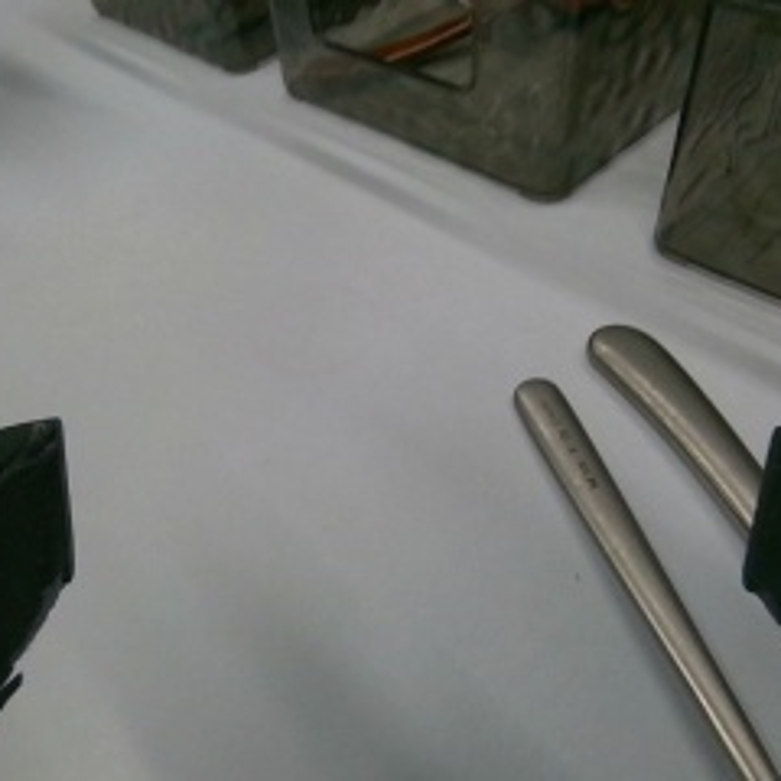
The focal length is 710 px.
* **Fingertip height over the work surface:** 61 mm
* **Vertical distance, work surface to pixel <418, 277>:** 0 mm
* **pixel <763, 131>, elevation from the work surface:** 47 mm
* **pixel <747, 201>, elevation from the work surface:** 27 mm
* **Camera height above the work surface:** 151 mm
